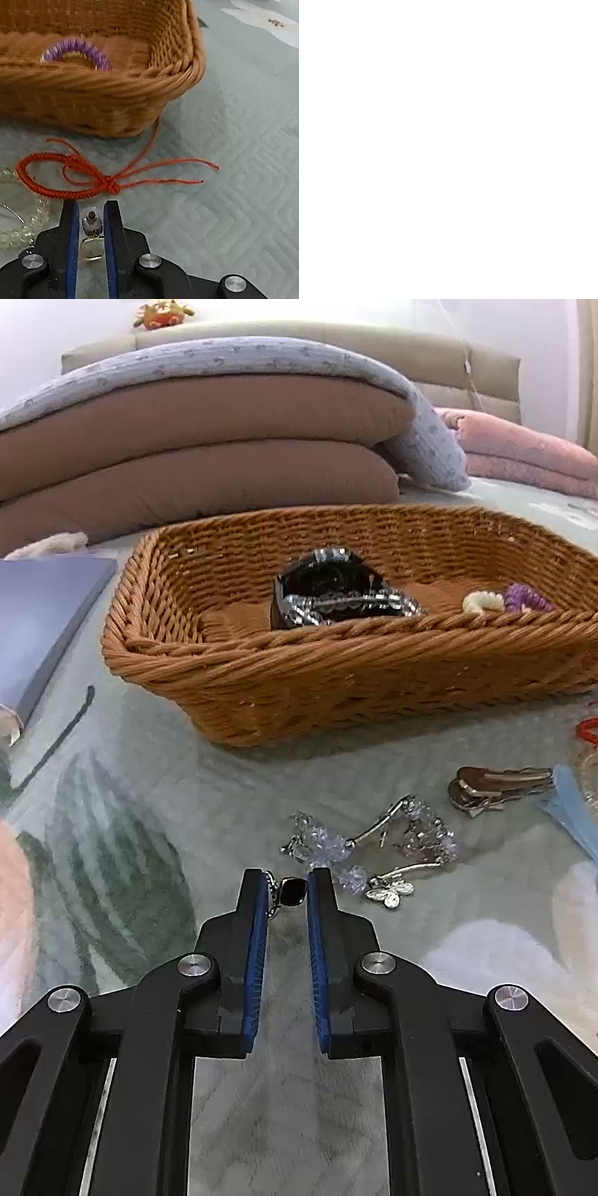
From this vantage point, how far off is the gold square earring @ (93, 245)? -> The gold square earring @ (93, 245) sits about 126 mm away.
Checking: how far is the gold square earring @ (93, 245) from the spot at (99, 4)? -> It comes to 233 mm.
whats closer to the camera the spot at (236, 238) or the spot at (271, 136) -> That would be the spot at (236, 238).
Give me the direct distance from the spot at (213, 182) to the spot at (236, 238). -> I'd say 39 mm.
Is the spot at (213, 182) or the spot at (208, 75) the nearer one? -> The spot at (213, 182) is closest.
What is the depth value of the spot at (99, 4)? -> Estimated at 252 mm.
Checking: how far is the spot at (22, 228) from my camera right now? -> It's about 126 mm away.
